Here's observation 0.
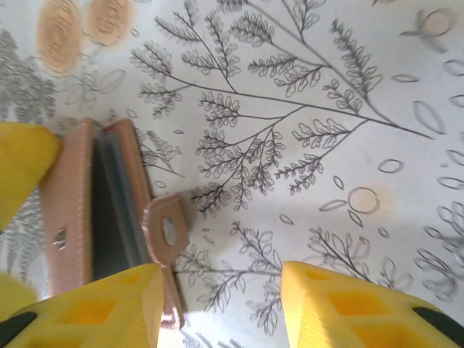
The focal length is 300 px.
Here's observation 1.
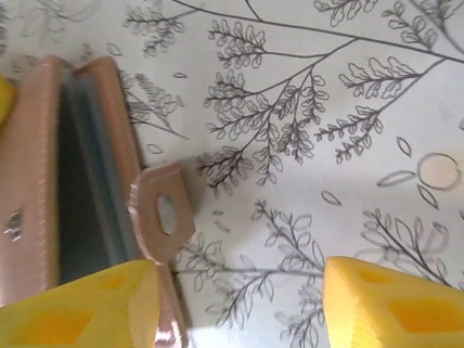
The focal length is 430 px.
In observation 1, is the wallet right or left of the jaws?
left
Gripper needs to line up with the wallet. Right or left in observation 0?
left
